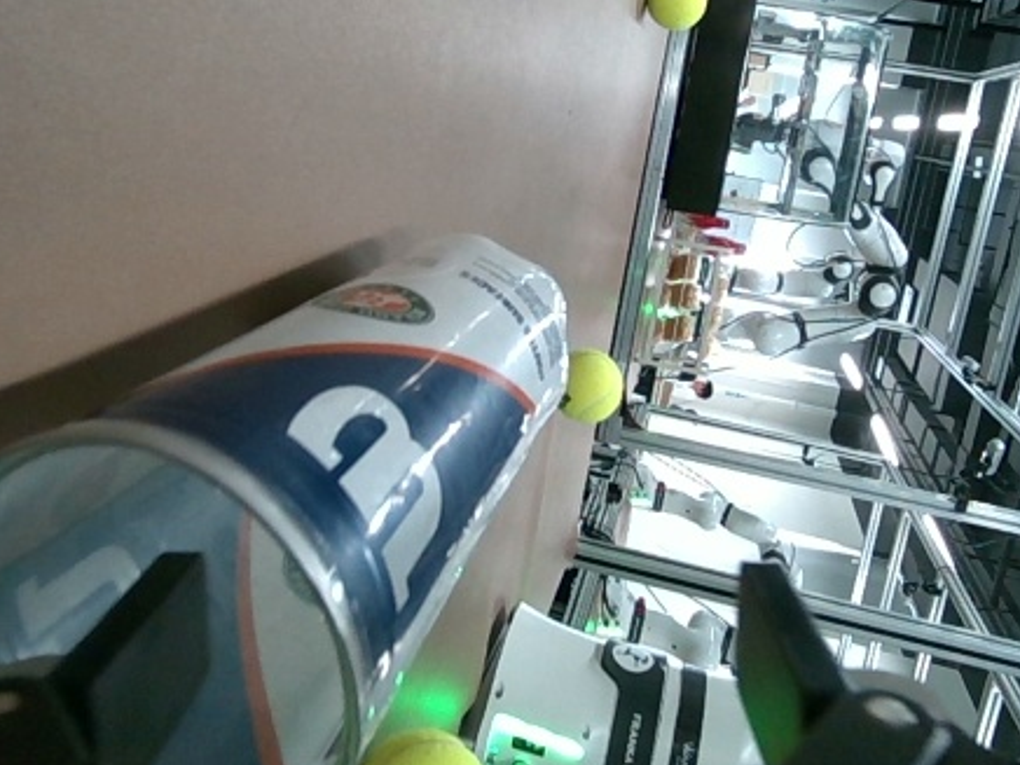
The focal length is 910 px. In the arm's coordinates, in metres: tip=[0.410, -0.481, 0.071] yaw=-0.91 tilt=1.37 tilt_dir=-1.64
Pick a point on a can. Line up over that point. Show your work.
Can: pixel (361, 448)
Going straight down, the gripper lands at: (125, 523)
Error right in the picture ≈ 0.013 m
Error up in the picture ≈ 0.025 m
Picture right, in the arm's axes = (cos(yaw), sin(yaw)) = (cos(-0.91), sin(-0.91)) = (0.614, -0.790)
Picture up, in the arm's axes = (-sin(yaw), cos(yaw)) = (0.790, 0.614)
Move = error right × picture right + error up × picture up = 0.013 × (0.614, -0.790) + 0.025 × (0.790, 0.614) = (0.028, 0.005) m
Goal = tip + move = (0.410, -0.481) + (0.028, 0.005) = (0.438, -0.476) m
Length of the move = √(0.028² + 0.005²) = 0.028 m
Already lined up (within 0.02 m)? 0.028 ≥ 0.02, so no
